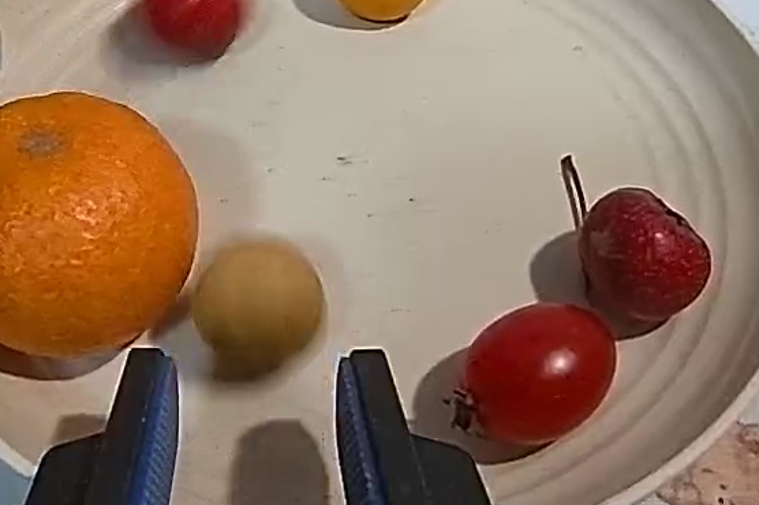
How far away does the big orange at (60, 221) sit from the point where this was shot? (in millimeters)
The range from the camera to the big orange at (60, 221) is 131 millimeters.
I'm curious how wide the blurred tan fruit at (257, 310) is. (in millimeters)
From the image, the width of the blurred tan fruit at (257, 310) is estimated at 24 millimeters.
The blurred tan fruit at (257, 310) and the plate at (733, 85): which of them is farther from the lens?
In terms of distance to the camera, between the blurred tan fruit at (257, 310) and the plate at (733, 85) the larger belongs to the plate.
